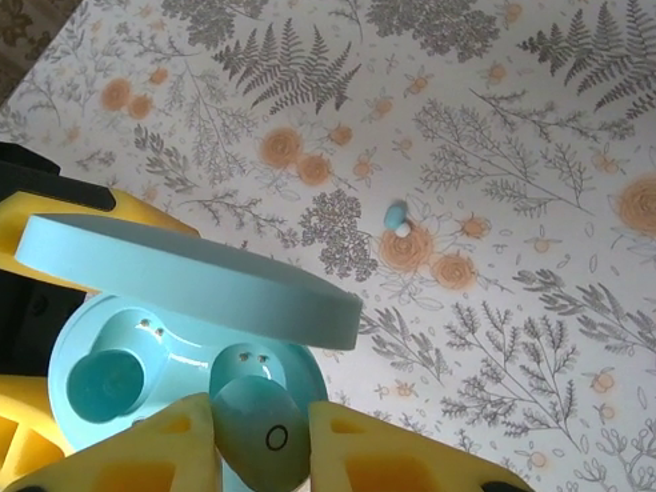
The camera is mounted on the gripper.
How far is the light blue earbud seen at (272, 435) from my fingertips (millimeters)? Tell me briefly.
Right now, the light blue earbud seen at (272, 435) is 12 mm from the gripper tips.

